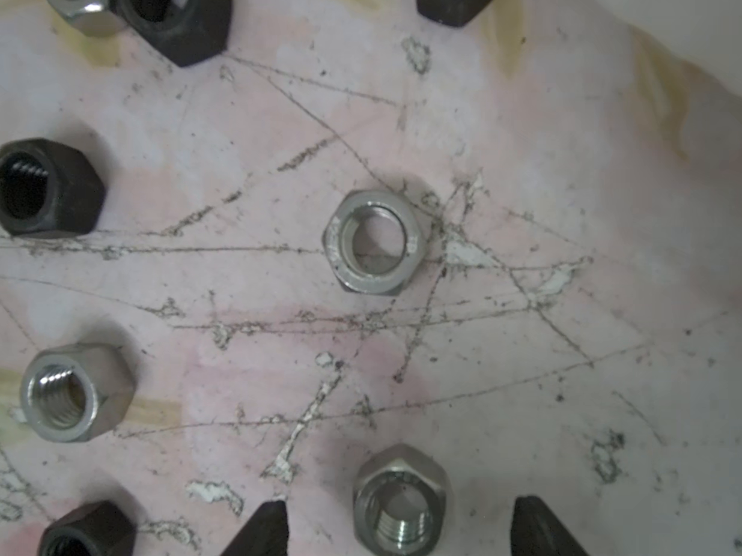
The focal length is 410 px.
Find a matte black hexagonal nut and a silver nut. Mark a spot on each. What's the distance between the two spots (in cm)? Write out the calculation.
Matte black hexagonal nut: at (447, 0), depth: about 9.6 cm
Silver nut: at (79, 380), depth: about 11.4 cm
Difference across the image: about 13.5 cm
Depth difference = 11.4 - 9.6 = 1.8 cm
Distance = sqrt(difference across the image^2 + depth difference^2) = sqrt(13.5^2 + 1.8^2) = 13.6 cm
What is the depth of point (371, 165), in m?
0.109
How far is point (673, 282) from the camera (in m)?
0.102
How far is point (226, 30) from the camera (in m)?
0.110
